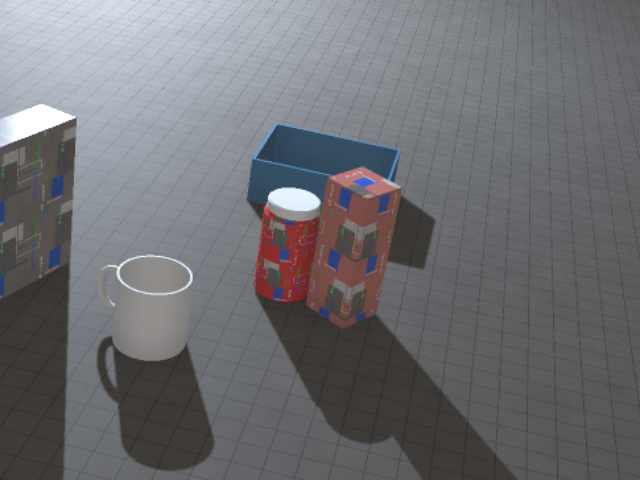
A string stretched from the jar at (287, 244) to the box at (352, 245) would measure 0.1 m.
The mug at (149, 314) has a depth from the camera of 1.3 m.
The camera sees the box at (352, 245) at a depth of 1.4 m.
The surface at (248, 206) has a depth from the camera of 1.7 m.
The z-distance from the camera to the jar at (287, 244) is 1.4 m.
The surface at (257, 267) appears at a camera distance of 1.5 m.
